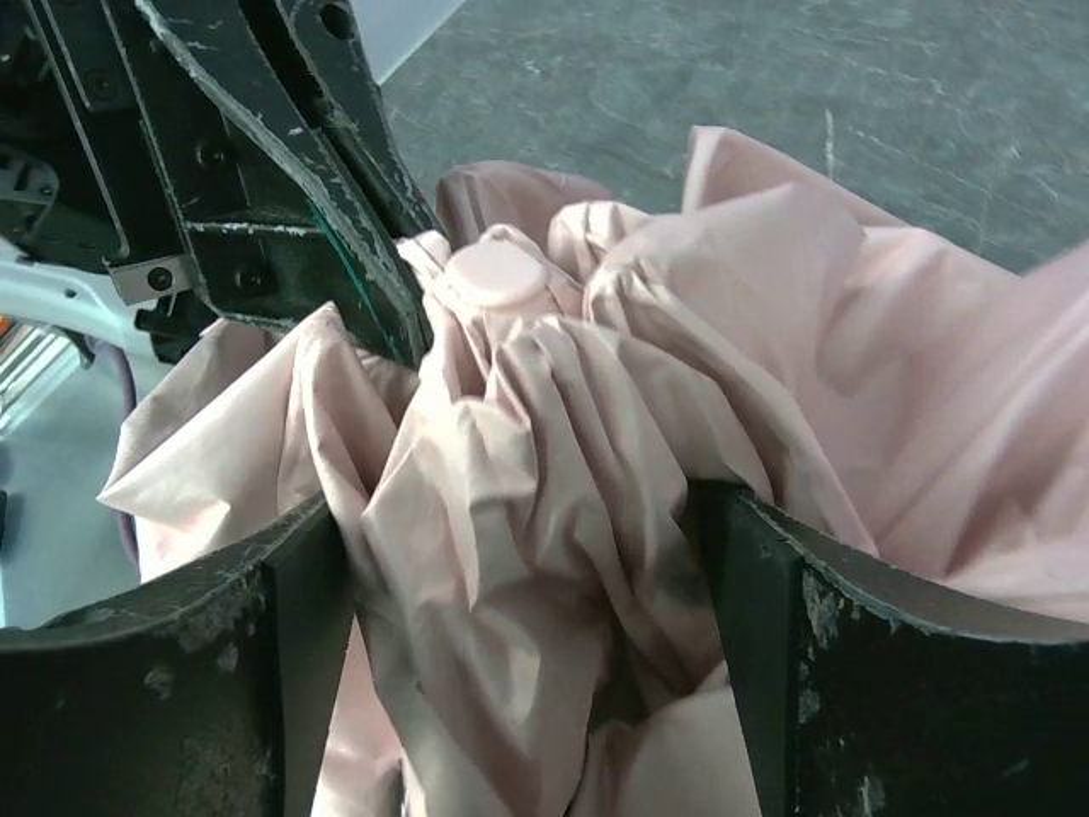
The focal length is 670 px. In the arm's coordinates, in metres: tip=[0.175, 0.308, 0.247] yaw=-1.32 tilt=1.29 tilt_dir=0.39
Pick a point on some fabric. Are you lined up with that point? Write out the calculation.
Fabric: pixel (557, 433)
Spot straight below the gripper: (532, 489)
Error right in the picture ≈ 0.021 m
Error up in the picture ≈ 0.001 m
Picture right, in the arm's axes = (cos(yaw), sin(yaw)) = (cos(-1.32), sin(-1.32)) = (0.248, -0.969)
Picture up, in the arm's axes = (-sin(yaw), cos(yaw)) = (0.969, 0.248)
Move = error right × picture right + error up × picture up = 0.021 × (0.248, -0.969) + 0.001 × (0.969, 0.248) = (0.006, -0.020) m
Goal = tip + move = (0.175, 0.308) + (0.006, -0.020) = (0.181, 0.288) m
Distance to move = √(0.006² + (-0.020)²) = 0.021 m
Lined up (within 0.02 m)? 0.021 ≥ 0.02, so no
